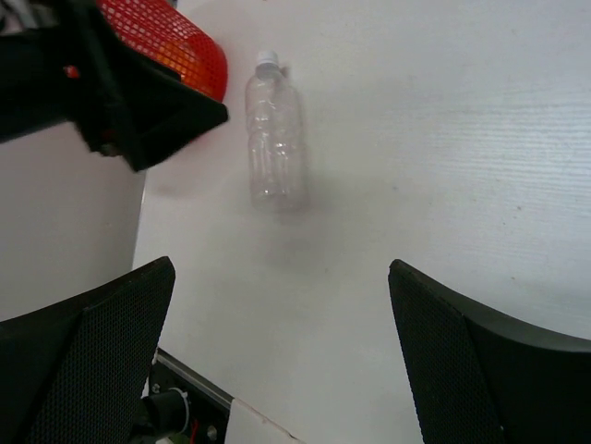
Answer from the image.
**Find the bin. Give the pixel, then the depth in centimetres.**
(174, 42), 49.6 cm

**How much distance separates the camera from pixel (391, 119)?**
~38.8 cm

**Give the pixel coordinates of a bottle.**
(273, 129)

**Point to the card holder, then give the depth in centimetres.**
Not in the image

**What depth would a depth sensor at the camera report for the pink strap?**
Not visible

